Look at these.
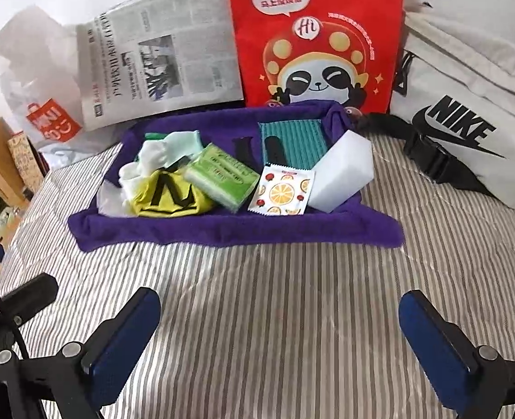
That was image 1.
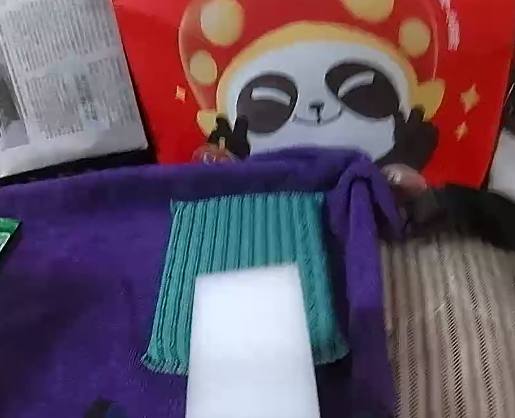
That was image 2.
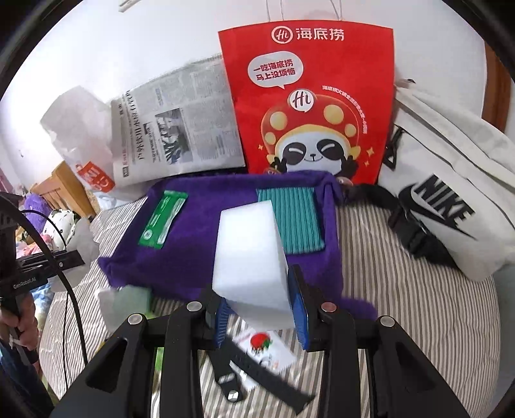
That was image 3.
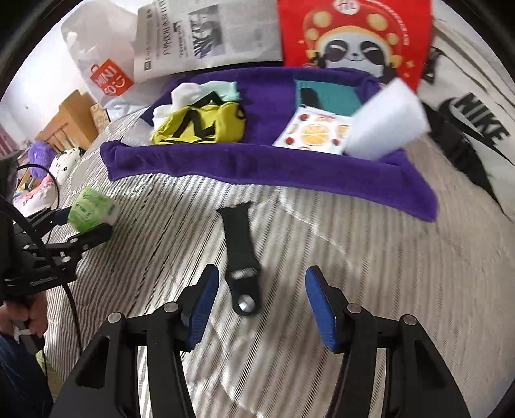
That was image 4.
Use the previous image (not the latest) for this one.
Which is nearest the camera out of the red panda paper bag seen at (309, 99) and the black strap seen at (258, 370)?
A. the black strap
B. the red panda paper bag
A
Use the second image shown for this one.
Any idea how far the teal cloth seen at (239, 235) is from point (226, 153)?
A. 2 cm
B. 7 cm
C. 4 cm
B
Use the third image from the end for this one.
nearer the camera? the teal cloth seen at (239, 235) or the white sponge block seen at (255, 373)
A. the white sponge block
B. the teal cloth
A
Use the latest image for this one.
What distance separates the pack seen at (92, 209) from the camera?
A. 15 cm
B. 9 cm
A
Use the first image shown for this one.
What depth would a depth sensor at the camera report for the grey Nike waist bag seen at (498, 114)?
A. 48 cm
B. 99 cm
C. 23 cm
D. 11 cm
C
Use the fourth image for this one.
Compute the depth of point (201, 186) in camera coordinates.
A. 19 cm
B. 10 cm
A
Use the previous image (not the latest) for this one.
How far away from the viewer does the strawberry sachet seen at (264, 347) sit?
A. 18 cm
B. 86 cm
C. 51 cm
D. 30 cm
A
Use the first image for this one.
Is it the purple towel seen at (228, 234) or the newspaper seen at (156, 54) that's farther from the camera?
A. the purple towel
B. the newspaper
B
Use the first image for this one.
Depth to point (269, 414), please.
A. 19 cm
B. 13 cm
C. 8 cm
A
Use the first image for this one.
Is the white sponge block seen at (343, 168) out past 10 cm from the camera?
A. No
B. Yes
B
